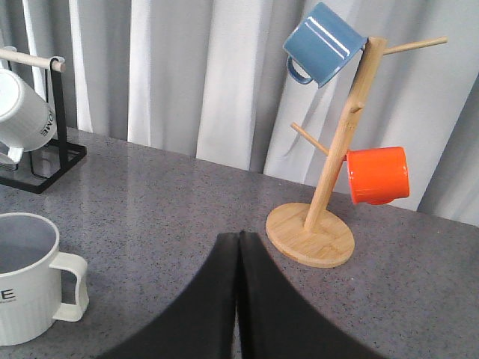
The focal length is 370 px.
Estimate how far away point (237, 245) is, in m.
0.10
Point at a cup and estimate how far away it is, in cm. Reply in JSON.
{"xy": [323, 43], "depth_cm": 39.8}
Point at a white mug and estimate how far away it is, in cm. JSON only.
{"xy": [19, 292], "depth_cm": 31.1}
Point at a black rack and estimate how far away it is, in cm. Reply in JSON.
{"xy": [22, 176], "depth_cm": 55.4}
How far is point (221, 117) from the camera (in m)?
0.66
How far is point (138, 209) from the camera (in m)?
0.55
